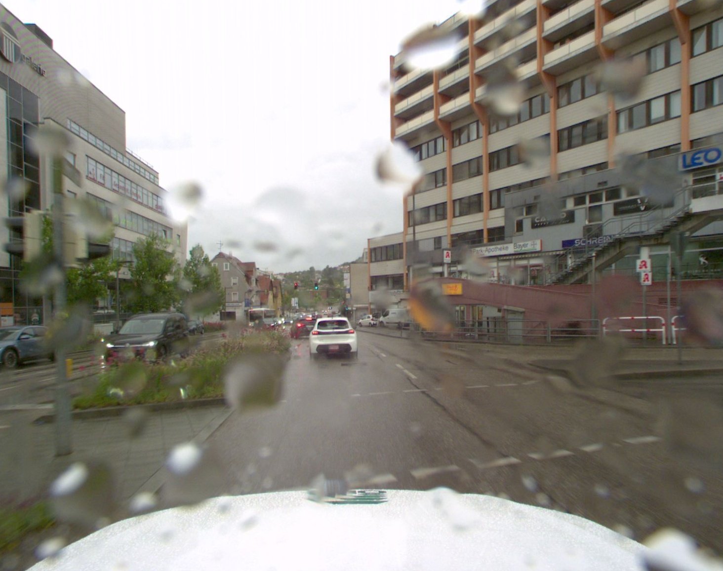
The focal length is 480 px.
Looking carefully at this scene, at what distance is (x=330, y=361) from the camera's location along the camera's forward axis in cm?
1589

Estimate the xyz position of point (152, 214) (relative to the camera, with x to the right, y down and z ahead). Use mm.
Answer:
(-26849, -8982, 60884)

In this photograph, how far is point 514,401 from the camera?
8.16 m

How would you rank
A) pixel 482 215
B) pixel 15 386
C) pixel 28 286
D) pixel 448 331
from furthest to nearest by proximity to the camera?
pixel 482 215, pixel 28 286, pixel 448 331, pixel 15 386

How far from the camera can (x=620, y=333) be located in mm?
21574

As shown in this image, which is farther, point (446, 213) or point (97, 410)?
point (446, 213)

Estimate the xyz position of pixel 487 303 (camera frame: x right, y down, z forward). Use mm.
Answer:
(7193, 1079, 27697)

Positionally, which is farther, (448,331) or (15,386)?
(448,331)

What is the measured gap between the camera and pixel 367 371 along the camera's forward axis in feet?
42.1

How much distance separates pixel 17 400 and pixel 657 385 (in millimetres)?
13203

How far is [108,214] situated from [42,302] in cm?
1564

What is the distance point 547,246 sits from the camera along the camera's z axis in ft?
119

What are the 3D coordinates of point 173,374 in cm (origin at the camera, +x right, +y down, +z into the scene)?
(-344, 162, 855)

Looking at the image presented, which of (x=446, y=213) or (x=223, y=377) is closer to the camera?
(x=223, y=377)

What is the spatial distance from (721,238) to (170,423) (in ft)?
101

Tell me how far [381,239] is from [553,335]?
142ft

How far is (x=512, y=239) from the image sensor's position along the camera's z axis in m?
38.9

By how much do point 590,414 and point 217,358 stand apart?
7927 mm

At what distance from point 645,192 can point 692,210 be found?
29.4 feet

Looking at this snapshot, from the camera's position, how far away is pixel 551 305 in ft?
79.9

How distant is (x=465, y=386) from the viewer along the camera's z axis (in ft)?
33.1

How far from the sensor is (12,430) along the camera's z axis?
6821 mm

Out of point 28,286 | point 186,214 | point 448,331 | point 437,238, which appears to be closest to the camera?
point 448,331
